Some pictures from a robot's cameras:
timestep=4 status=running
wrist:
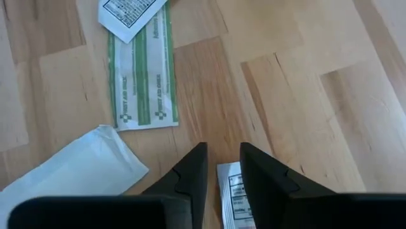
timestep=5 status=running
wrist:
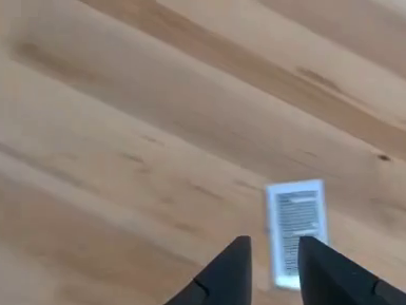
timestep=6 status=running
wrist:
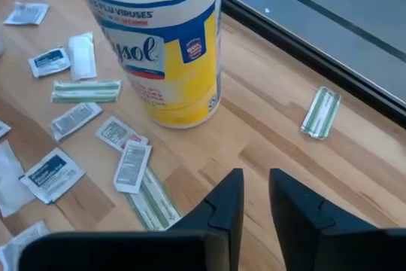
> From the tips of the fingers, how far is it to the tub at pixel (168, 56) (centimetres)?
14.3 cm
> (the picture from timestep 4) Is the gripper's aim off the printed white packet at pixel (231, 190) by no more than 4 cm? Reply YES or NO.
YES
